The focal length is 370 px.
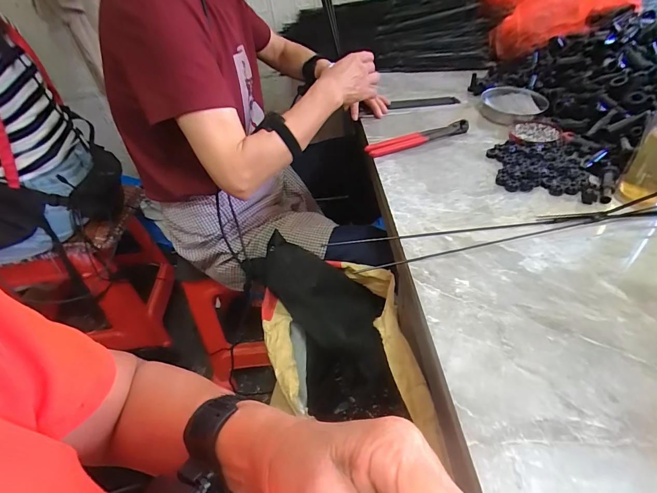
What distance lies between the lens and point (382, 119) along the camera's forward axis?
76.9 centimetres

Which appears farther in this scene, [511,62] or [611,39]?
[511,62]

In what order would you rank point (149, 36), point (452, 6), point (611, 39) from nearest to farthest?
point (149, 36) < point (611, 39) < point (452, 6)

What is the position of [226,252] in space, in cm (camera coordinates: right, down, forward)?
(-20.9, 1.3, 74.7)

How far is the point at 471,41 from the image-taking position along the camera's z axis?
97.5cm

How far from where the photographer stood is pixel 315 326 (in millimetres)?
651

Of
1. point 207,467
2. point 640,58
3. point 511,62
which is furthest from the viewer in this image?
point 511,62

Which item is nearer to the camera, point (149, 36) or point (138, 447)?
point (138, 447)

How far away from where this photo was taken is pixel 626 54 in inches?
26.15

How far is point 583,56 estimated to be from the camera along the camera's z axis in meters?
0.74

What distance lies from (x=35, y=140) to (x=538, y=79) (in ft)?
3.82

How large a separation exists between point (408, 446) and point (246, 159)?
1.720 feet

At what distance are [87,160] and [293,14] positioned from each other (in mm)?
805

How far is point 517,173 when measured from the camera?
54.9cm

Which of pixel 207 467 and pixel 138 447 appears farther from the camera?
pixel 138 447

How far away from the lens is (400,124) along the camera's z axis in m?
0.78

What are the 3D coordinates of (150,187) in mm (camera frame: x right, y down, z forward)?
(-353, -117, 726)

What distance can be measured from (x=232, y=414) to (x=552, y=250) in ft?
1.33

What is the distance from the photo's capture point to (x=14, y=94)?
853 millimetres

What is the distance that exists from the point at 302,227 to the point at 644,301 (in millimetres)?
556

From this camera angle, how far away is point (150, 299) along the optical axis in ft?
4.20

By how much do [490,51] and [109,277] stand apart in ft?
4.07

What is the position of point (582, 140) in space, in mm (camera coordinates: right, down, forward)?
(409, -170, 590)
